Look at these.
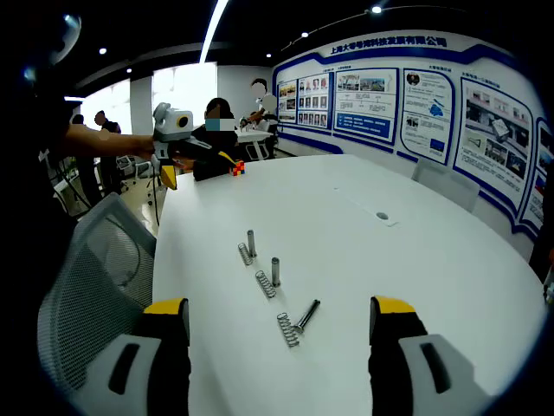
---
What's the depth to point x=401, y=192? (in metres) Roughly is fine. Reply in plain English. 0.66 meters from the camera.
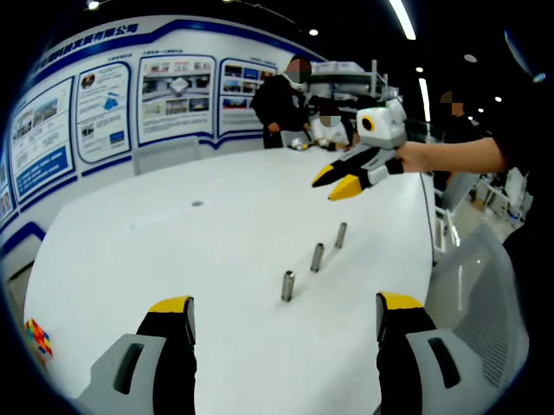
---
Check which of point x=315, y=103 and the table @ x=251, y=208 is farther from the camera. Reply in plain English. Point x=315, y=103 lies farther out.
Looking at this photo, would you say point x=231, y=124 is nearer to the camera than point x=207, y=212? nope
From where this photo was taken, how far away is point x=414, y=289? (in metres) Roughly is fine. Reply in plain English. 0.26 meters, roughly.
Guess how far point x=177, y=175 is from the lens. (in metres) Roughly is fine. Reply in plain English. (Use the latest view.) The camera is 0.74 meters from point x=177, y=175.
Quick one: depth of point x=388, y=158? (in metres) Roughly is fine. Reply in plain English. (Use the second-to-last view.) Its depth is about 1.99 meters.
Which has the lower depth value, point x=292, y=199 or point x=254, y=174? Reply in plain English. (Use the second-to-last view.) Point x=292, y=199 is closest.
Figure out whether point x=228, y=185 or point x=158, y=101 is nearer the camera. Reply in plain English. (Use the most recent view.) Going with point x=228, y=185.
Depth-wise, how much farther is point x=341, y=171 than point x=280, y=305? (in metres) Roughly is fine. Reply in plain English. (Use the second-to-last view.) 0.57 meters farther.
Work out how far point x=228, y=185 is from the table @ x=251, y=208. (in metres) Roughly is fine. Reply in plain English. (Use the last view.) Around 0.20 meters.
